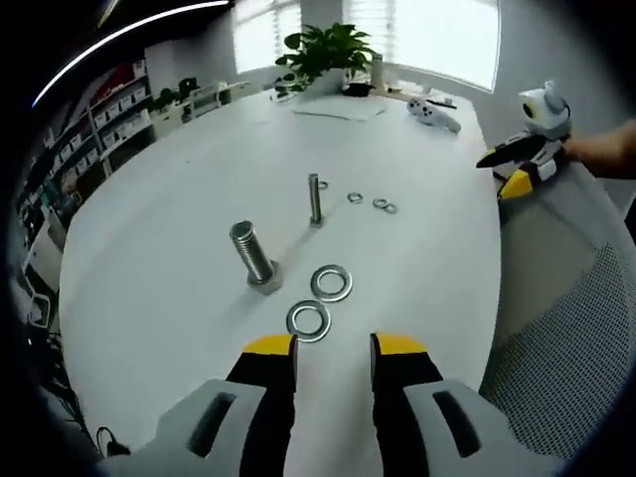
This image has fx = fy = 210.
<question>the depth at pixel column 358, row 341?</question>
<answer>Close to 5.8in.</answer>
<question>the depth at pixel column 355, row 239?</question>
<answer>Close to 8.4in.</answer>
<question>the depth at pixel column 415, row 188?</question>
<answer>Close to 10.7in.</answer>
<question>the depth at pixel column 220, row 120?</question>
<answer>Close to 23.4in.</answer>
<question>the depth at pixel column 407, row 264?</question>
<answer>Close to 7.6in.</answer>
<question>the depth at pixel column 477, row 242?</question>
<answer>Close to 8.1in.</answer>
